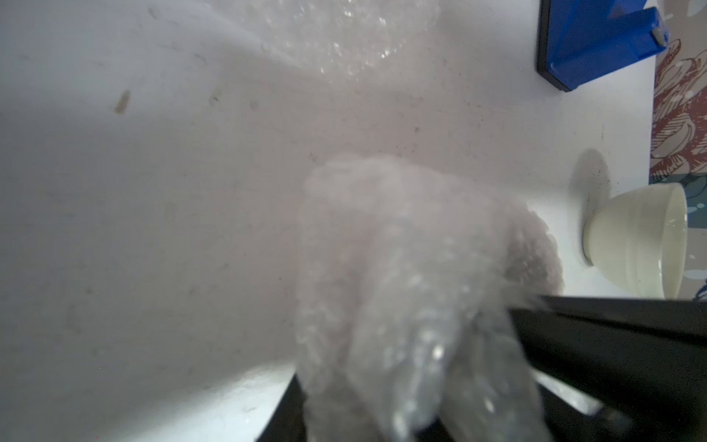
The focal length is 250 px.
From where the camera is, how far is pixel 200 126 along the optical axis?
0.307 ft

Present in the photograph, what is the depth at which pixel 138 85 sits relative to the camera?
0.084 metres

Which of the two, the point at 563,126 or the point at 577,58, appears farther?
the point at 563,126

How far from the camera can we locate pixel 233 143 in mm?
99

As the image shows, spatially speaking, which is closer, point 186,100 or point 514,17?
point 186,100

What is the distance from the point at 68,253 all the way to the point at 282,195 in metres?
0.070

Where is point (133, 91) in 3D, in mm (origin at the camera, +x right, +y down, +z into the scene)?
(-74, -40, 83)

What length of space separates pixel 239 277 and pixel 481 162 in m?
0.173

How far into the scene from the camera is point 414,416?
6.2 centimetres

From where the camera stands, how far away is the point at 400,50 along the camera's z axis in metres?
0.141

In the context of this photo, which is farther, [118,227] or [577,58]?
[577,58]

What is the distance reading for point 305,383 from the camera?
0.074 m

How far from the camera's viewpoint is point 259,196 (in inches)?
4.13

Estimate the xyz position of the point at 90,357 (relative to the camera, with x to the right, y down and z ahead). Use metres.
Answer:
(-0.087, 0.044, 0.082)

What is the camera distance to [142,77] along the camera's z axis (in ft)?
0.277

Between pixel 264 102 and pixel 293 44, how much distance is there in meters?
0.029
